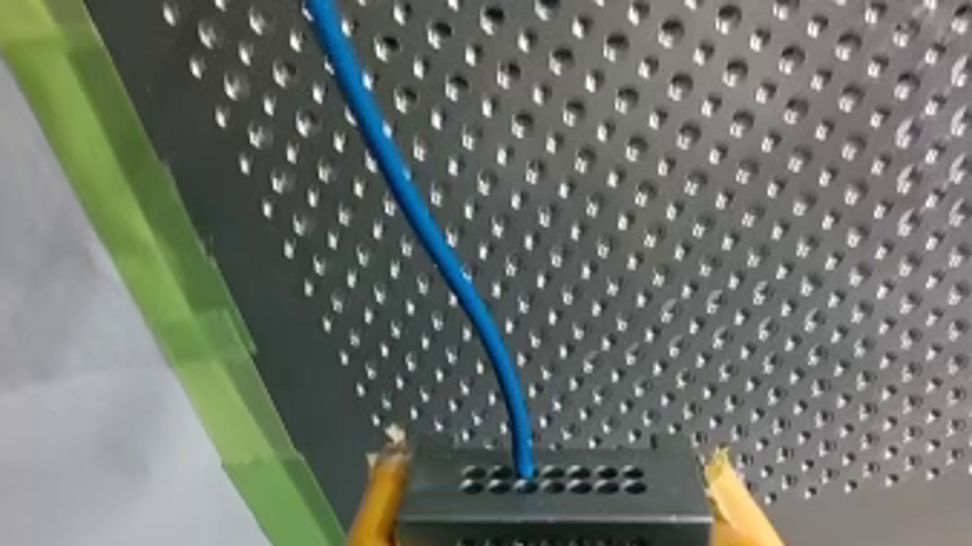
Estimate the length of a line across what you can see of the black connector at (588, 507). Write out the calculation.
Actual span ≈ 4.0 cm
Opposite edges: (401, 507), (708, 507)
Span in pixels = 708 - 401 = 307 px
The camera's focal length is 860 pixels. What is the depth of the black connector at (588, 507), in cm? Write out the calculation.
Depth = focal length × actual span / span in pixels = 860 × 4.0 / 307 = 11.2 cm
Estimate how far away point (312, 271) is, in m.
0.37
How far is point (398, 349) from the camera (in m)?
0.40
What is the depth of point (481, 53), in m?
0.32
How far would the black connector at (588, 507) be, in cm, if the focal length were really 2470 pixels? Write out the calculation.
Depth = focal length × actual span / span in pixels = 2470 × 4.0 / 307 = 32.2 cm
